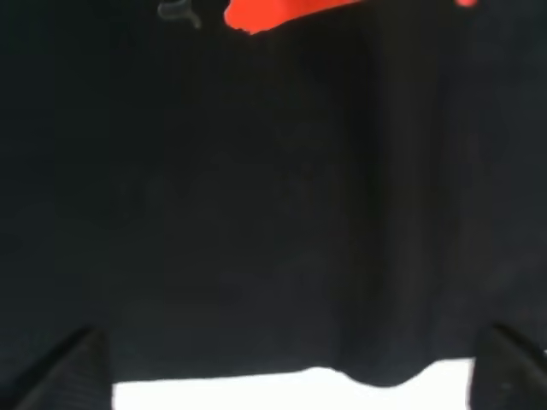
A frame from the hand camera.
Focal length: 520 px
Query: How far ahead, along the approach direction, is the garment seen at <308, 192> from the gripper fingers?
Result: Approx. 4.6 centimeters.
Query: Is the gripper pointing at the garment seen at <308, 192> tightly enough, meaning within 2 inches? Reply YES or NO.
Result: YES
